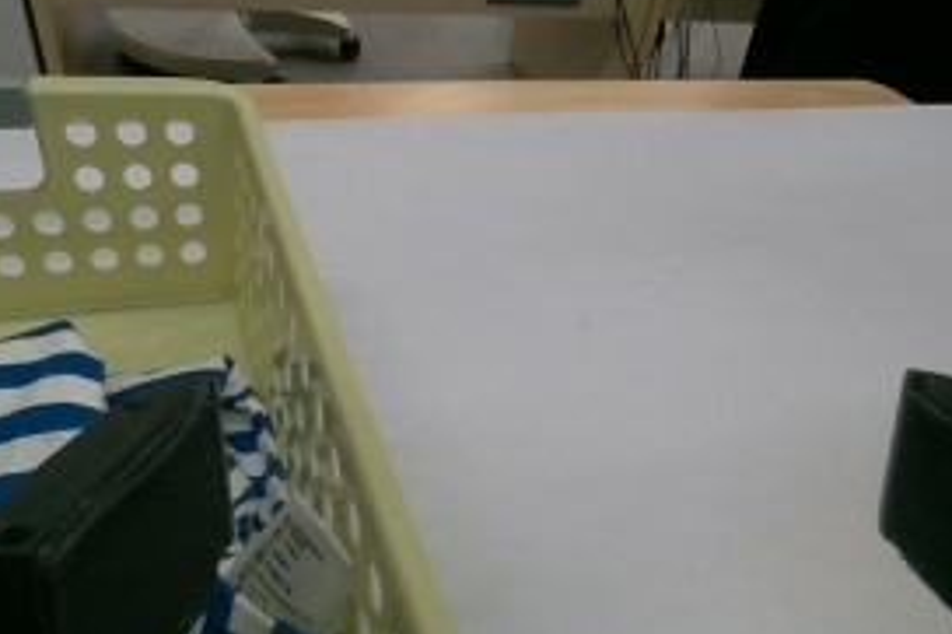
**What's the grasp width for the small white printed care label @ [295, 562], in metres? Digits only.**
0.024

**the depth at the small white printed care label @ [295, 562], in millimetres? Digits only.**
158

